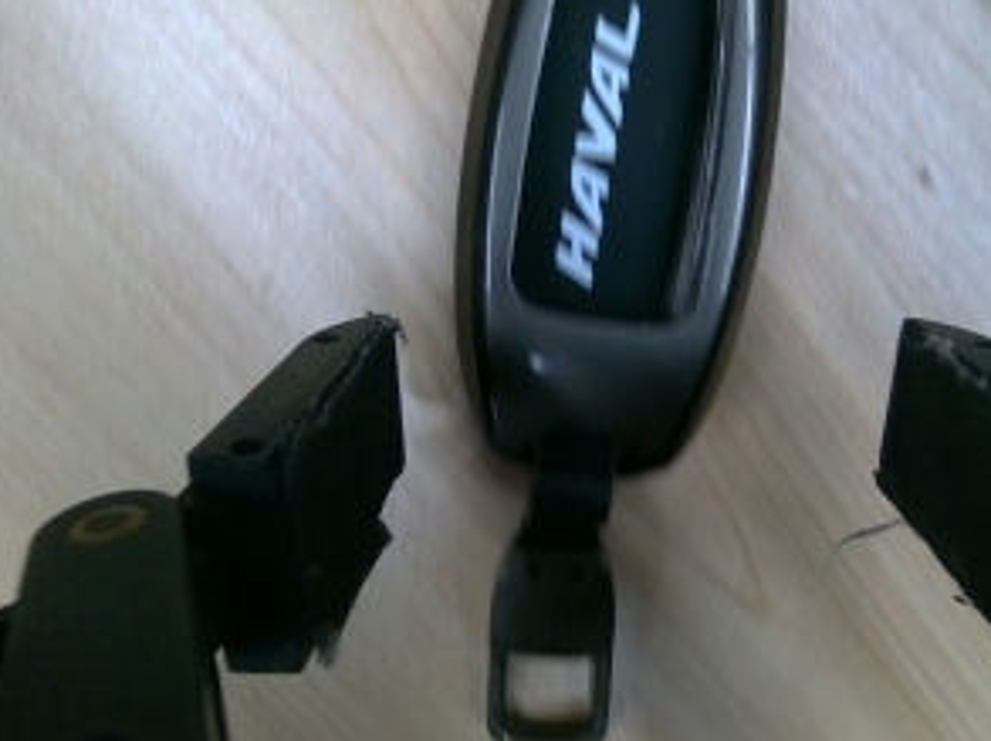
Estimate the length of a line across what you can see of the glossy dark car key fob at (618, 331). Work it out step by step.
True size ≈ 3.6 cm
Endpoints: (459, 309), (724, 347)
Size in pixels = sqrt((724 - 459)^2 + (347 - 309)^2) = 268 px
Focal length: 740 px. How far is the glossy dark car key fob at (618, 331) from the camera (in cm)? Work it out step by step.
Distance from the camera = focal length * true size / size in pixels = 740 * 3.6 / 268 = 9.9 cm
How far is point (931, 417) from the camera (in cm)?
8.4
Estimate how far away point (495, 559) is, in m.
0.127
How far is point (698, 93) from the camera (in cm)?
9.7
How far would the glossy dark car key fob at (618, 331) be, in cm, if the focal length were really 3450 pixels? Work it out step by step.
Distance from the camera = focal length * true size / size in pixels = 3450 * 3.6 / 268 = 46.3 cm
